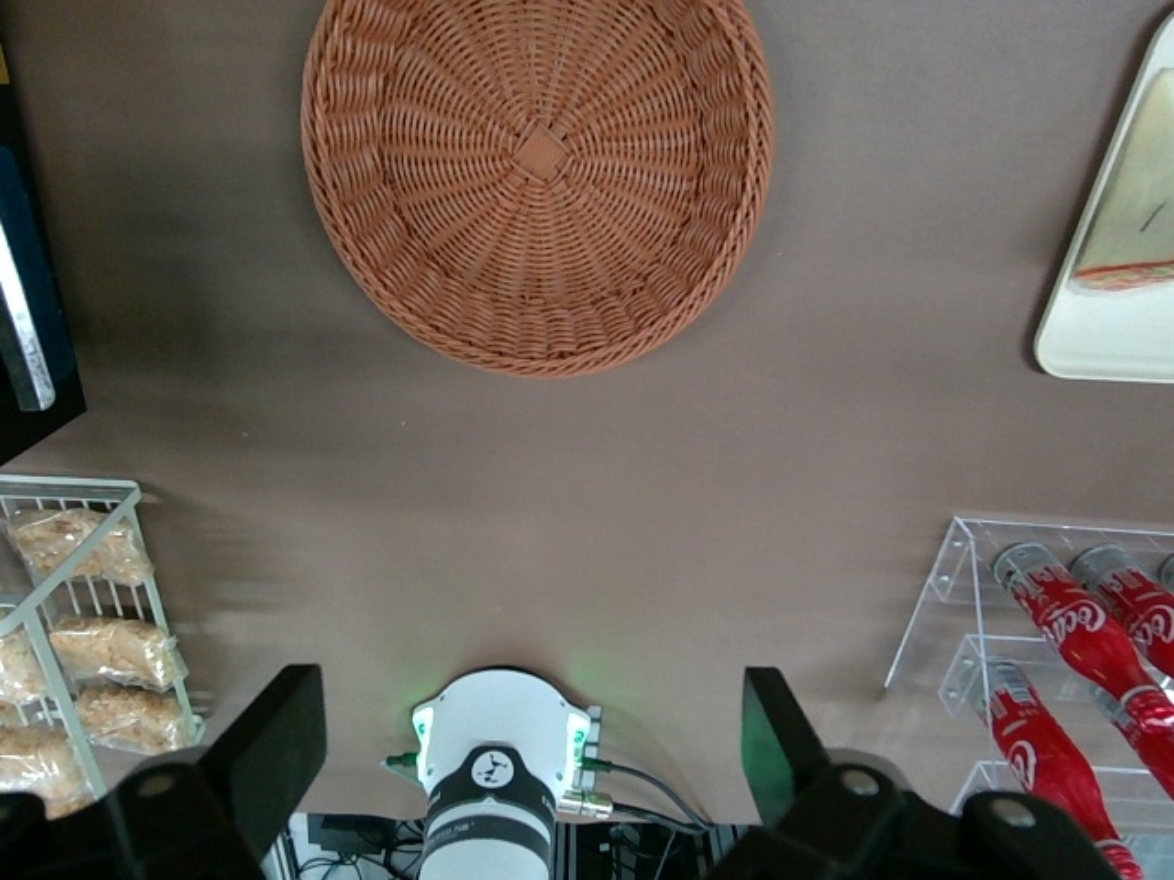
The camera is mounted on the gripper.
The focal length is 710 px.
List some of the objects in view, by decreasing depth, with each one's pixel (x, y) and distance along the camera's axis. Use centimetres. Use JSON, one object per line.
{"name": "white wire rack", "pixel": [962, 618], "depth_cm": 70.8}
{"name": "packaged bread", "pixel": [129, 719], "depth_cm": 68.2}
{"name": "packaged bread", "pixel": [121, 651], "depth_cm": 65.6}
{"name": "packaged bread", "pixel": [41, 761], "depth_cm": 60.4}
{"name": "packaged bread", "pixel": [44, 539], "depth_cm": 60.1}
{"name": "red Coca-Cola bottle", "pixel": [1145, 609], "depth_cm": 60.1}
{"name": "white rectangular tray", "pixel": [1129, 336], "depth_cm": 56.2}
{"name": "red Coca-Cola bottle", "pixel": [1083, 635], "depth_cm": 56.2}
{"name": "red Coca-Cola bottle", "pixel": [1044, 759], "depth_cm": 52.5}
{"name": "round wicker basket", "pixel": [525, 187], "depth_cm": 49.2}
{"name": "white wire rack", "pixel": [32, 604], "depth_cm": 48.9}
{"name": "packaged bread", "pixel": [1127, 246], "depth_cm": 48.8}

